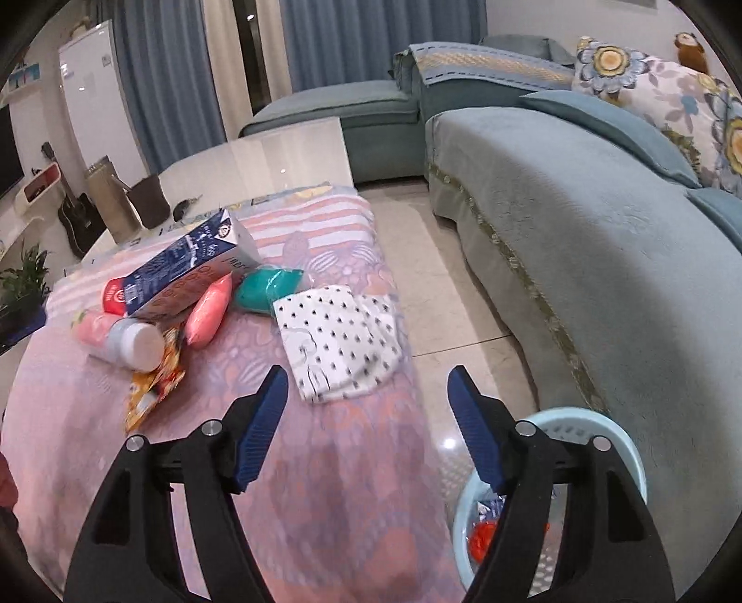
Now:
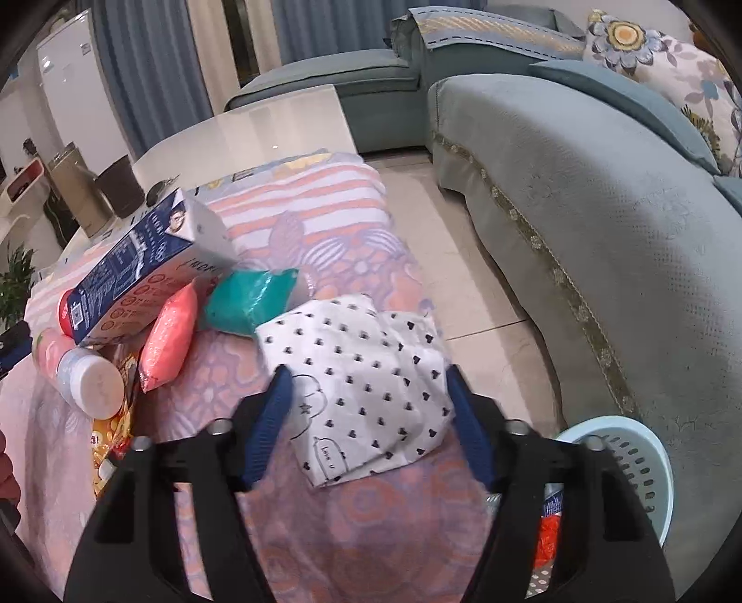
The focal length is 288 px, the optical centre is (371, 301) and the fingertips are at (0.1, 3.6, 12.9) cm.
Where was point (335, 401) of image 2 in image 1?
[323, 346]
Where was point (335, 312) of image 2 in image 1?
[326, 294]
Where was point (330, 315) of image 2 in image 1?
[322, 296]
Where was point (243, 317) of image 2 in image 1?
[264, 298]
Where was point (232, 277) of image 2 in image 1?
[257, 273]
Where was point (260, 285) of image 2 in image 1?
[277, 278]
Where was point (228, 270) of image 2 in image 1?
[254, 269]
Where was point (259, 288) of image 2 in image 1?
[276, 279]
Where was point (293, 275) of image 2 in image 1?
[300, 273]
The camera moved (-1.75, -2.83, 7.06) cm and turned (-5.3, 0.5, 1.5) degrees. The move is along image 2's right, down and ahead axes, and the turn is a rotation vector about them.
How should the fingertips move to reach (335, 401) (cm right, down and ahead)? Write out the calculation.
Same point in image 1: (323, 346)
Lens distortion: small
With the camera's turn undone = (323, 346) rotated by (5.3, -0.5, -1.5) degrees = (322, 320)
Shift in y = 320 − 401 = -81 px
Pixels from centre = 320 − 301 = 19 px
Depth = (focal length × move down − pixels from centre × move ahead) / shift = (288 × (-2.83) − 19 × 7.06) / (-81) = (-815.04 − 134.14) / (-81) = -949.18 / (-81) = 11.7 cm
Right of the camera ≈ -1.5 cm
Down from the camera ≈ 4.3 cm
From the fingertips = (right, down, depth) − fingertips = (-1.5, 4.3, 11.7) − (0.1, 3.6, 12.9) = (-1.6, 0.7, -1.2) cm
Between the fingers? yes
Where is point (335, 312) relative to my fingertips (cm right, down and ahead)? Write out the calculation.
Same point in image 1: (326, 294)
Lens distortion: small
With the camera's turn undone = (326, 294) rotated by (5.3, -0.5, -1.5) degrees = (323, 268)
Shift in y = 268 − 312 = -44 px
Pixels from centre = 268 − 301 = -33 px
Depth = (focal length × move down − pixels from centre × move ahead) / shift = (288 × (-2.83) − (-33) × 7.06) / (-44) = (-815.04 − (-232.98)) / (-44) = -582.06 / (-44) = 13.2 cm
Right of the camera = (x − centre x) × depth / focal length = (335 − 371) × 13.2 / 288 = -1.6 cm
Down from the camera = (y − centre y) × depth / focal length = (312 − 301) × 13.2 / 288 = 0.5 cm
From the fingertips = (right, down, depth) − fingertips = (-1.6, 0.5, 13.2) − (0.1, 3.6, 12.9) = (-1.7, -3.1, 0.3) cm
Between the fingers? no
